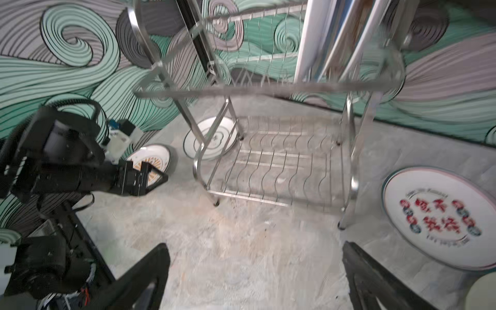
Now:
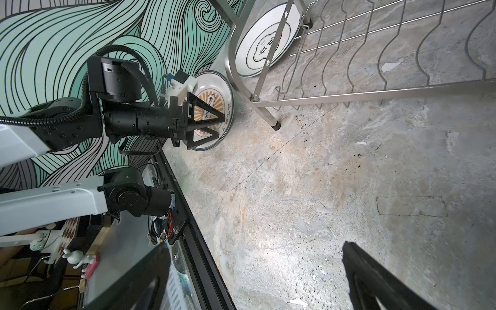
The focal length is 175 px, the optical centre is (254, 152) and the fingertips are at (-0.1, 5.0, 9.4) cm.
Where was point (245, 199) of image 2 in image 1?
[186, 264]
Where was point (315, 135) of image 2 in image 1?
[242, 214]
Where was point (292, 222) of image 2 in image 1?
[224, 278]
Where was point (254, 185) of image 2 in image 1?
[195, 251]
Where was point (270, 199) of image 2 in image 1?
[208, 261]
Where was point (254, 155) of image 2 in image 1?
[196, 225]
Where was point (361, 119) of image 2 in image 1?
[267, 208]
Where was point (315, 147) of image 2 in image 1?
[242, 222]
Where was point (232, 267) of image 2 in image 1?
out of view
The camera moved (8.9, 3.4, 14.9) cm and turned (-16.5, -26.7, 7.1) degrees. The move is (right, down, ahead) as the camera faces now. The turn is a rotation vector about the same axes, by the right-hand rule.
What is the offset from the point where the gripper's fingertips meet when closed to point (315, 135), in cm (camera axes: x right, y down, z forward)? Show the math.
In image 1: (242, 214)
Lens distortion: small, but non-square pixels can throw off triangulation
Depth by eye: about 27.7 cm
Right of the camera: about 9.6 cm
Down from the camera: about -2.5 cm
From the fingertips = (right, down, depth) - fingertips = (9.6, -2.5, 27.7) - (-0.1, 5.0, 9.4) = (9.7, -7.5, 18.3) cm
Is that point where the fingertips would close? no
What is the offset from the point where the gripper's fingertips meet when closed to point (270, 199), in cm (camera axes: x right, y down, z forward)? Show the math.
In image 1: (208, 261)
Lens distortion: small
With the camera's turn undone = (208, 261) rotated by (16.5, 26.7, -7.1) degrees = (301, 199)
Parallax in x = 301 - 270 = 31 px
Pixels from centre = 301 - 254 = 47 px
Depth = (focal length * move right - pixels from centre * move ahead) / parallax = (175 * 8.9 - 47 * 14.9) / 31 = (1557.5 - 700.3) / 31 = 857.2 / 31 = 27.7 cm
Right of the camera: about 2.5 cm
Down from the camera: about 6.9 cm
From the fingertips = (right, down, depth) - fingertips = (2.5, 6.9, 27.7) - (-0.1, 5.0, 9.4) = (2.6, 1.9, 18.3) cm
Is that point where the fingertips would close? no
